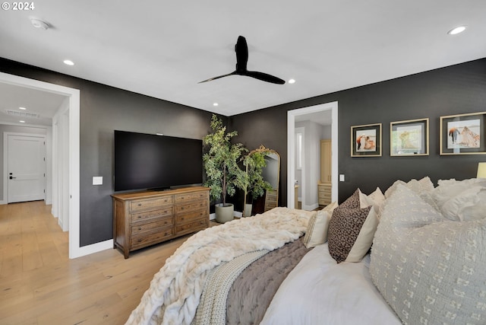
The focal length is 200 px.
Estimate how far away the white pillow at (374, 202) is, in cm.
160.7
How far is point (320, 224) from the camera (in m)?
1.62
